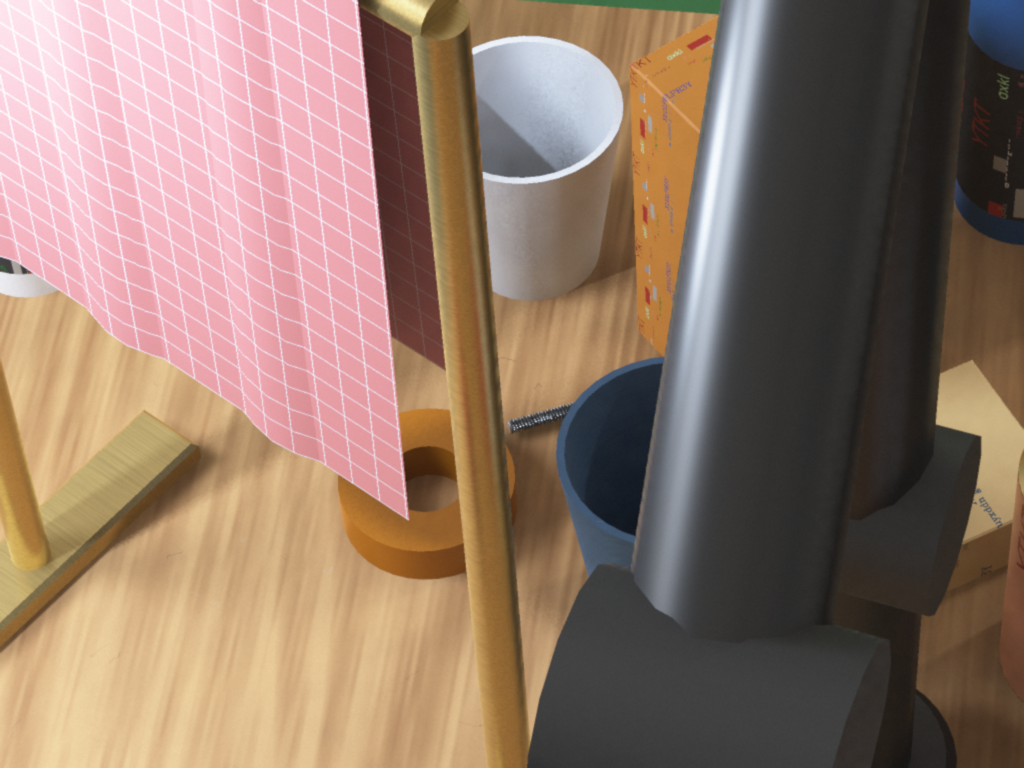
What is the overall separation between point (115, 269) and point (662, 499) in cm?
36.2

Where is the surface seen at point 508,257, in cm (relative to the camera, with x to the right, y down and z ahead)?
(-0.1, -5.1, 144.0)

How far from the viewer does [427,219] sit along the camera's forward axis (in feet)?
3.355

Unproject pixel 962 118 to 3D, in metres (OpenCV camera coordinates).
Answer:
(0.183, -0.108, 1.445)

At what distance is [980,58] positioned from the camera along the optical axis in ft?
4.603

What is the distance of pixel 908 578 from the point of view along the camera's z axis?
44.65 inches

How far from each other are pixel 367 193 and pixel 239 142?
0.162ft

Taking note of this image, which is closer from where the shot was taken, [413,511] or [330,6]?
[330,6]

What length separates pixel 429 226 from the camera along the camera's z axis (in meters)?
1.025

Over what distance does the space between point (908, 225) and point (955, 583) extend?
36.5 cm

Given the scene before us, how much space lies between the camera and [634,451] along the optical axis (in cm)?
134.2

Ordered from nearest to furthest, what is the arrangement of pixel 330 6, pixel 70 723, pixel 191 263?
1. pixel 330 6
2. pixel 191 263
3. pixel 70 723

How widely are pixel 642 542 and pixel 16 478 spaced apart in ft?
1.880

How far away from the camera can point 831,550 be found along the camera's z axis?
31.45 inches

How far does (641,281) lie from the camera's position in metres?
1.424

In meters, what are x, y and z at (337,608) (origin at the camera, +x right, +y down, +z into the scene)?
(-0.068, 0.087, 1.377)

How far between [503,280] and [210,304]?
0.373m

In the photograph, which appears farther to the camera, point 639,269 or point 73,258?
point 639,269

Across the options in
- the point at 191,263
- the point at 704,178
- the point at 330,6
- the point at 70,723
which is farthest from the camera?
the point at 70,723

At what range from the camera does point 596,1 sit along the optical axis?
2.064 metres

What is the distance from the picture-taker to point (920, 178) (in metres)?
1.012

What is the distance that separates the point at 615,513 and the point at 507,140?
19.4 cm
